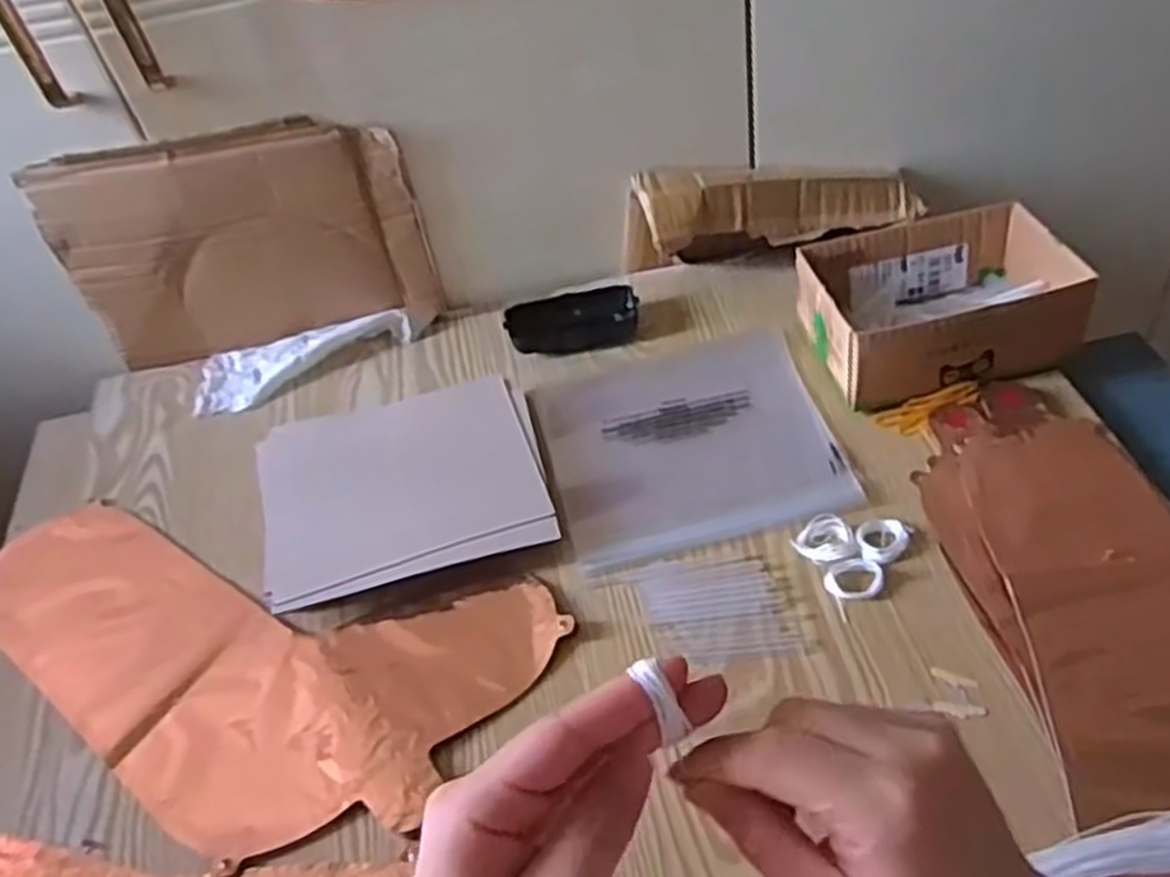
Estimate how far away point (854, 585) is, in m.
0.572
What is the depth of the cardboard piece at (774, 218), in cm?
78.6
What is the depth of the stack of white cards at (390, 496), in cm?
66.2
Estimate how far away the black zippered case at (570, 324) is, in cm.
75.9
